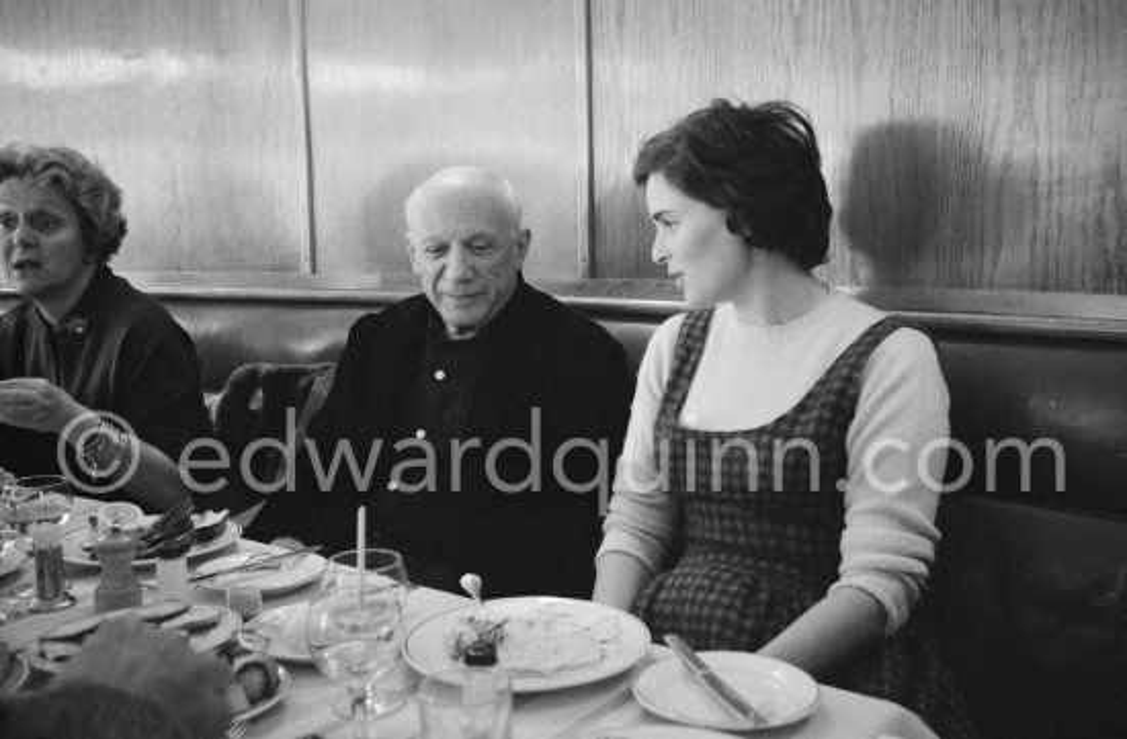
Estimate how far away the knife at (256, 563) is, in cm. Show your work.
Edges: (195, 568), (319, 553)
Physical size across the view ≈ 19.1 cm
Size in pixels = √((319 - 195)² + (568 - 553)²) = 125 px
Focal length ≈ 1020 px
Depth = focal length × physical size / size in pixels = 1020 × 19.1 / 125 = 155.9 cm
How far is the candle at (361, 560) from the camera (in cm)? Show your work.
Edges: (361, 505), (360, 603)
Physical size across the view ≈ 10.7 cm
Size in pixels = √((361 - 360)² + (603 - 505)²) = 98 px
Depth = focal length × physical size / size in pixels = 1020 × 10.7 / 98 = 111.4 cm
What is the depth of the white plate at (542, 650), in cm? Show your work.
Edges: (403, 650), (650, 639)
Physical size across the view ≈ 29.7 cm
Size in pixels = √((650 - 403)² + (650 - 639)²) = 247 px
Depth = focal length × physical size / size in pixels = 1020 × 29.7 / 247 = 122.6 cm
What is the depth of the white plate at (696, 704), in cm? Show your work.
Edges: (632, 682), (820, 697)
Physical size across the view ≈ 20.0 cm
Size in pixels = √((820 - 632)² + (697 - 682)²) = 189 px
Depth = focal length × physical size / size in pixels = 1020 × 20.0 / 189 = 107.9 cm
